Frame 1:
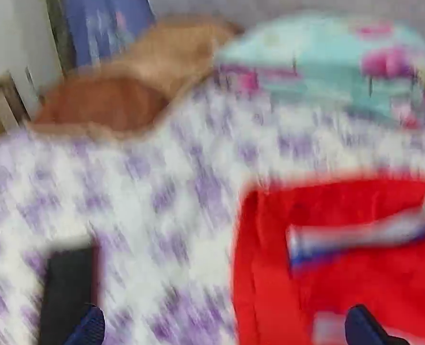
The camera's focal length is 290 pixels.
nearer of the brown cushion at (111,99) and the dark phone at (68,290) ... the dark phone
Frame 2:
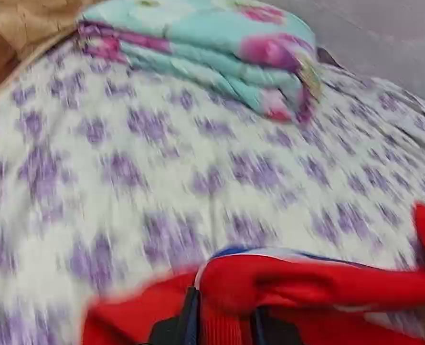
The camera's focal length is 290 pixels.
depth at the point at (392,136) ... 659 mm
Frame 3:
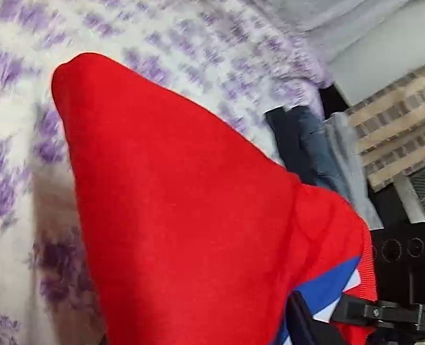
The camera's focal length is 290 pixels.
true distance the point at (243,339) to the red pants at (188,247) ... 34 mm
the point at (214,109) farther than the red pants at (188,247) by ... 324 mm
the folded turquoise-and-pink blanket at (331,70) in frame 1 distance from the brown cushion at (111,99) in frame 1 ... 391 mm
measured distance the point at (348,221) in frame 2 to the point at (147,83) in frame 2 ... 351 mm
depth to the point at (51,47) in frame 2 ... 436 mm
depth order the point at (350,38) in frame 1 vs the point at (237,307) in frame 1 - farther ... the point at (350,38) in frame 1
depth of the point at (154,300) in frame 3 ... 68 mm
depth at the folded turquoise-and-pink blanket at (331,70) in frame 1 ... 472 mm
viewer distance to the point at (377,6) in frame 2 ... 627 mm
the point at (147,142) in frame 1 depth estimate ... 460 mm
